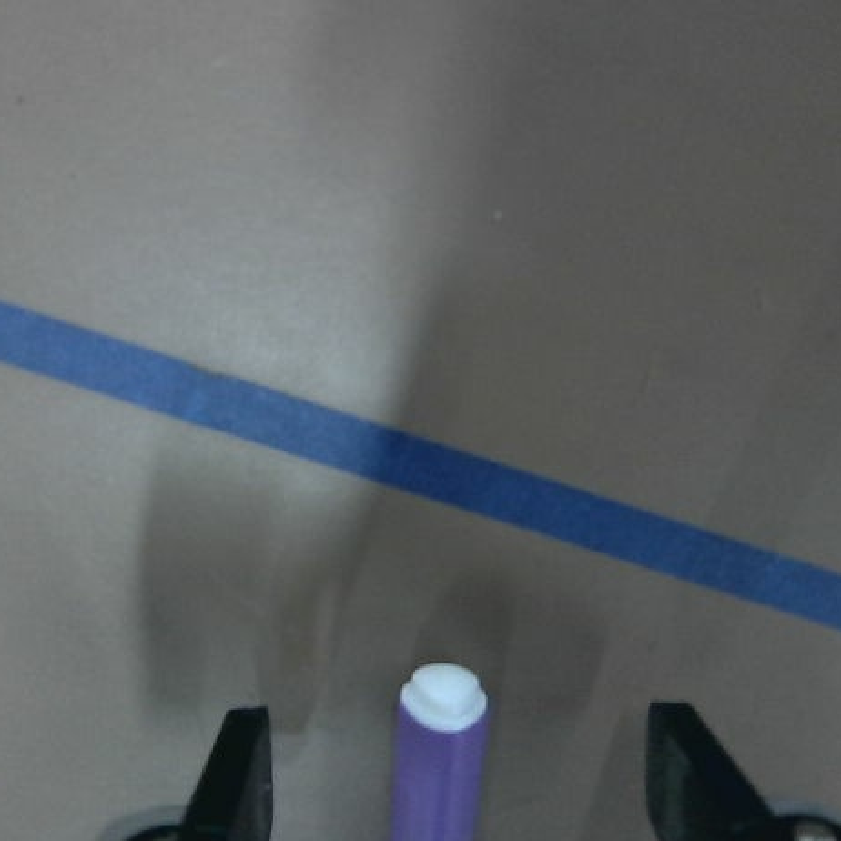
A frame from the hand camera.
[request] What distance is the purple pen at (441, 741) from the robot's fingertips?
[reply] That's about 1.5 centimeters.
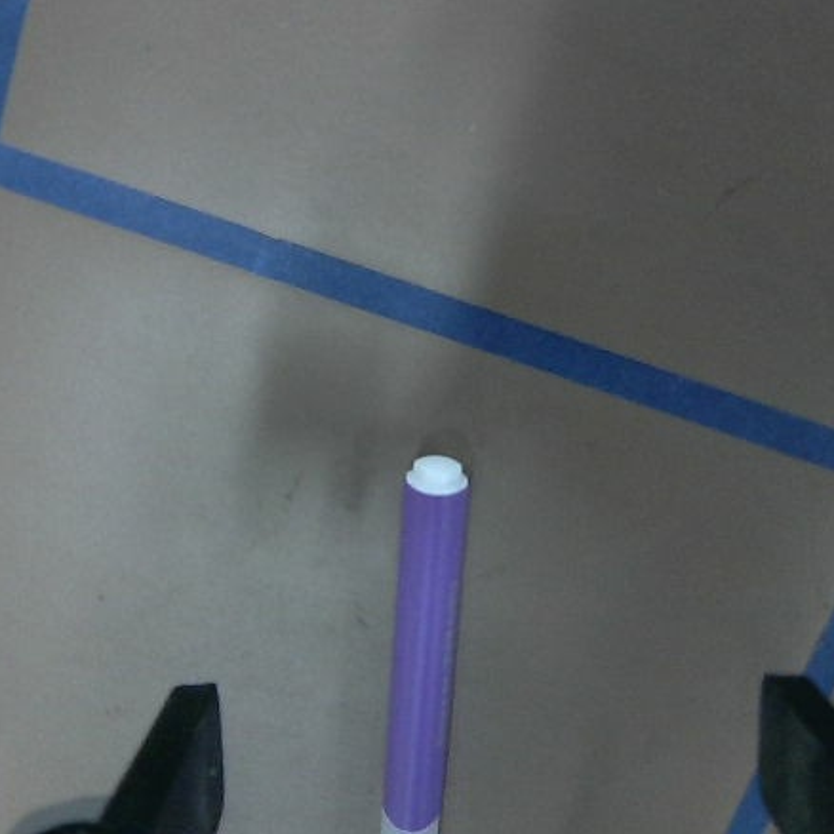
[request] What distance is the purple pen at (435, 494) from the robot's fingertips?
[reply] That's about 5.9 centimeters.
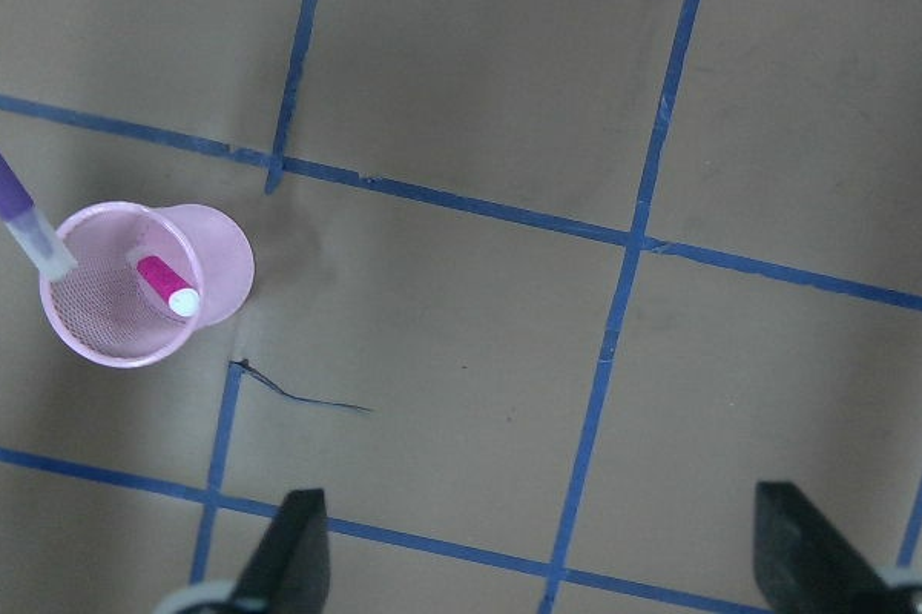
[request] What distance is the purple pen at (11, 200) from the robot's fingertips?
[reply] That's about 28.8 centimeters.
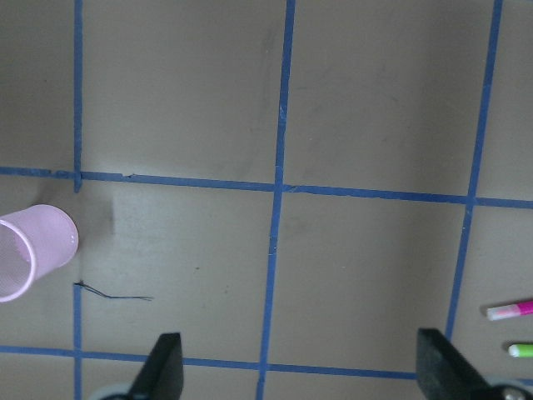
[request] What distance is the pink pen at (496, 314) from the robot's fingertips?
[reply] That's about 44.5 centimeters.
